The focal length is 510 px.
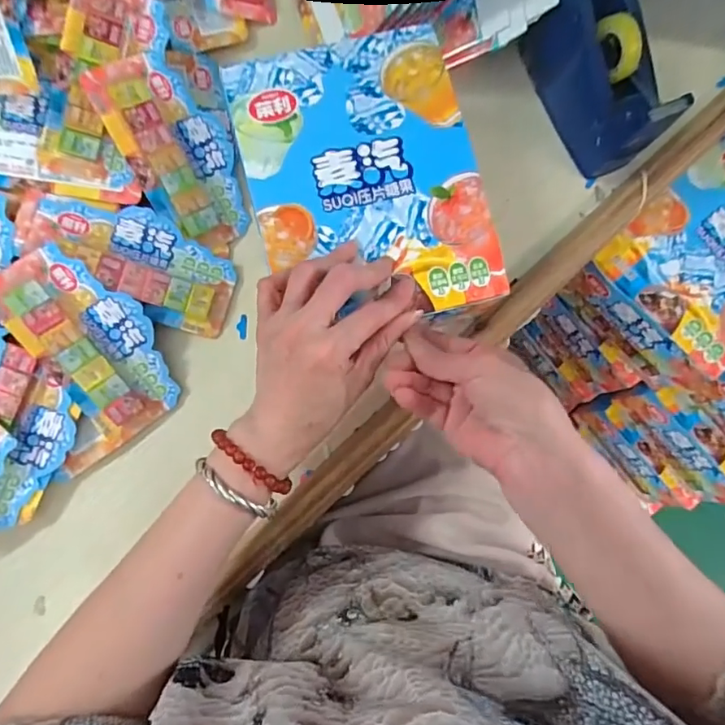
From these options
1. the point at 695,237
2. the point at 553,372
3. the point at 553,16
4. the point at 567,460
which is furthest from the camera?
the point at 553,372

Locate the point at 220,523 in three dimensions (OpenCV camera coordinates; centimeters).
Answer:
(-8.5, 9.7, 30.6)

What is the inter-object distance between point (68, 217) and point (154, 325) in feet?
0.321

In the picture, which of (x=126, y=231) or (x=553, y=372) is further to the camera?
(x=553, y=372)

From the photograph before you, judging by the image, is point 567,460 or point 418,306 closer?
point 567,460

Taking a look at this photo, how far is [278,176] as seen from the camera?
1.103ft

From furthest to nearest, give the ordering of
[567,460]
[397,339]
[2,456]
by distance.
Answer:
[2,456], [397,339], [567,460]

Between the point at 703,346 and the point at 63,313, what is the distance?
524mm

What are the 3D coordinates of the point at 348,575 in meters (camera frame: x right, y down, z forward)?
(-0.011, 0.163, 0.389)

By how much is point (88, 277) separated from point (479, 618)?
35.0cm

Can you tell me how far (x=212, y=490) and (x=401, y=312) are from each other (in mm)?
161

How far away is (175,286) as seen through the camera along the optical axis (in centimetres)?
39.2

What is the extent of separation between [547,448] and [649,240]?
0.928 feet

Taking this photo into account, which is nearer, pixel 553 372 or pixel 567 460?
pixel 567 460

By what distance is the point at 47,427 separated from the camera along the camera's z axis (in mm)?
379

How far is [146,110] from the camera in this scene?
376mm

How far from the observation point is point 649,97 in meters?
0.393

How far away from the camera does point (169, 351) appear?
0.403 m

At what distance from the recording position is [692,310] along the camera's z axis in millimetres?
451

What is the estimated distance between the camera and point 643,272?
0.453 metres

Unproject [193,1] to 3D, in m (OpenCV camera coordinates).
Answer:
(-0.143, -0.306, 0.430)

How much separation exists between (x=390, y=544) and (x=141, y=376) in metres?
0.252

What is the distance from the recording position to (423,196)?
33.9 cm
